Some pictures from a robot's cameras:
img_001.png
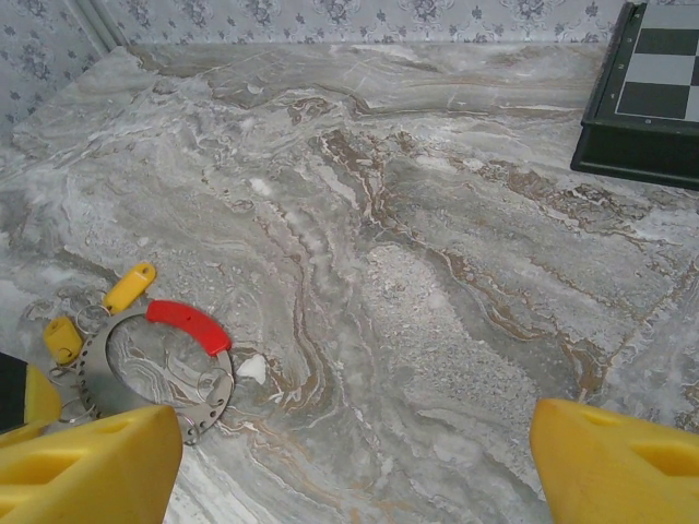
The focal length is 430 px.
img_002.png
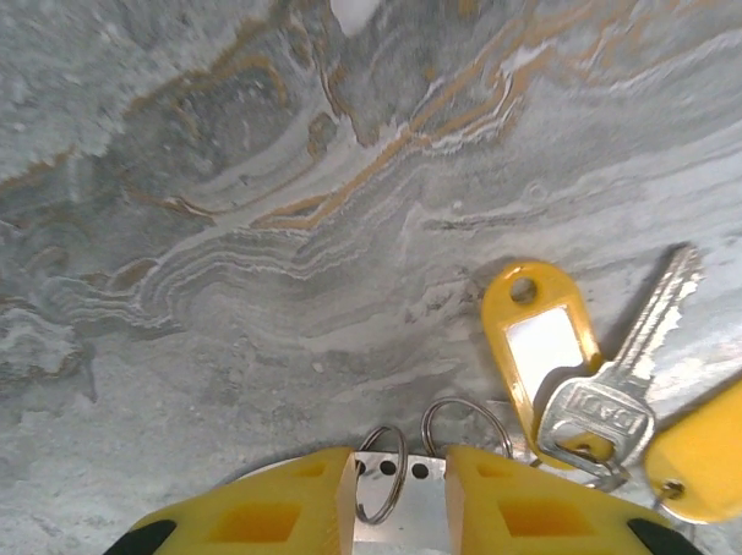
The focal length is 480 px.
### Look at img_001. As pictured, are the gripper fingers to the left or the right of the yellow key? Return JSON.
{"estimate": "right"}

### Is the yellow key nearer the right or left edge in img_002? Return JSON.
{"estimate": "right"}

